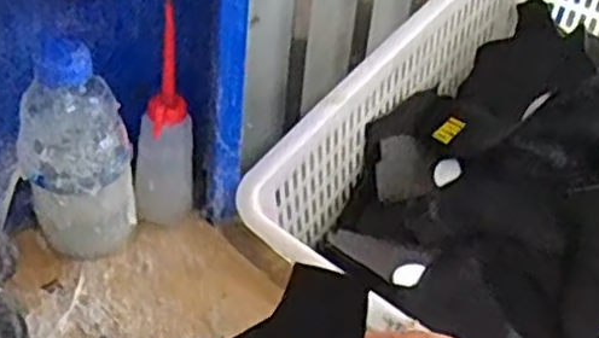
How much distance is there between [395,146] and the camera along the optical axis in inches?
33.89

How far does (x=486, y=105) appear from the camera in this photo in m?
0.911

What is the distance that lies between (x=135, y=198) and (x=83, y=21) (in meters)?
0.154

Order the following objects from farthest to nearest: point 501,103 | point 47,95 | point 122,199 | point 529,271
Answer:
point 501,103, point 529,271, point 122,199, point 47,95

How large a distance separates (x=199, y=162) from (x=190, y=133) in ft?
0.089

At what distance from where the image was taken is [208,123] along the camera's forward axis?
2.143 feet

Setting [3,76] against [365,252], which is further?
[365,252]

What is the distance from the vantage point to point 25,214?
652mm

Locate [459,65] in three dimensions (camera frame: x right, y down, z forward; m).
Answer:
(0.183, -0.119, 0.937)

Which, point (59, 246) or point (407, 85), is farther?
point (407, 85)

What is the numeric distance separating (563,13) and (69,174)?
2.199ft

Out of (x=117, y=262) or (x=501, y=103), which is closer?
(x=117, y=262)

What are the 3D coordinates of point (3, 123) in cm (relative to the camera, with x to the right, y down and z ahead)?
(-23.5, -3.6, 61.8)

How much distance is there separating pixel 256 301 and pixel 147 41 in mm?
223

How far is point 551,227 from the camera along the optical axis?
0.824m

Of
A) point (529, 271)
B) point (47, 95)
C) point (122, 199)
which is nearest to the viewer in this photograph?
point (47, 95)

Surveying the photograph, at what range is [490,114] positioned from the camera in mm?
897

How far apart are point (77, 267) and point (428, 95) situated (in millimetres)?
457

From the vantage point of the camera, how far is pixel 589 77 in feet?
2.876

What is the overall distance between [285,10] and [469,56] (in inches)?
9.05

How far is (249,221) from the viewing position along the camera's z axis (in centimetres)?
67.6

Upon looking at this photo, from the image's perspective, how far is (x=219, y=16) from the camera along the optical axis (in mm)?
602

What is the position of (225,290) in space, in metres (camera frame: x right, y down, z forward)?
(-0.060, 0.098, 0.641)
